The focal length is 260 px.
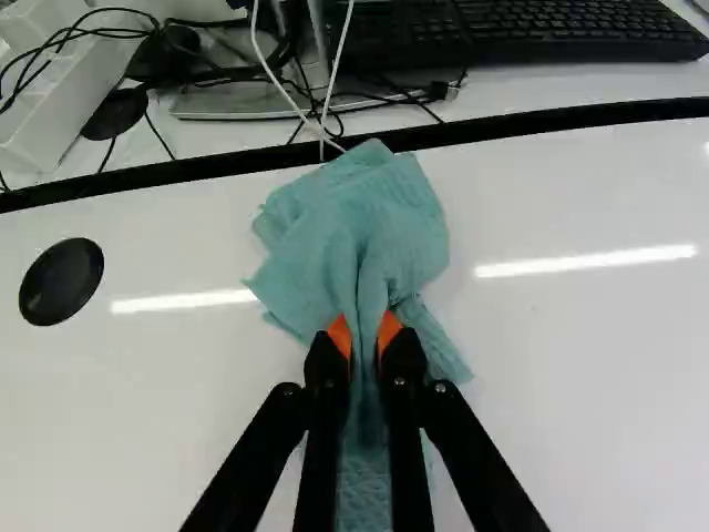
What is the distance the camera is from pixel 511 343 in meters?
0.20

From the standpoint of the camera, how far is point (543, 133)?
0.27 m

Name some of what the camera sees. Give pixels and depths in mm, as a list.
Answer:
- table (587, 367): 191 mm
- towel (371, 222): 188 mm
- keyboard (533, 31): 278 mm
- black grommet (61, 282): 243 mm

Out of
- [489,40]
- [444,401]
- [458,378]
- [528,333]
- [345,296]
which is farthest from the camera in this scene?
[489,40]

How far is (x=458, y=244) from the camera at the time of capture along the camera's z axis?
0.23 m

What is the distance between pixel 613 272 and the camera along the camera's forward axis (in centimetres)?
21.5

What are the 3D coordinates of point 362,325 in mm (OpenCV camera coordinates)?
(-1, 27, 145)

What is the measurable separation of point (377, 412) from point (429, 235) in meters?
0.13

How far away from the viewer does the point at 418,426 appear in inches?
4.22

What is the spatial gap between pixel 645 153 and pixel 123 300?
521 millimetres

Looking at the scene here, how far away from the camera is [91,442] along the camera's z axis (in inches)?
7.49

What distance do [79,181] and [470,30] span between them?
0.46m

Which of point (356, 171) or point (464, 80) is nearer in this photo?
point (356, 171)

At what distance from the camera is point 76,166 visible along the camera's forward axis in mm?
293

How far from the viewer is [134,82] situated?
1.095 ft

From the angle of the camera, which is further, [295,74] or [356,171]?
[295,74]

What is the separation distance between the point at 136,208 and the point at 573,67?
513 mm

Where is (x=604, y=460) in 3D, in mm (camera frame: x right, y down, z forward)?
(159, 122, 169)
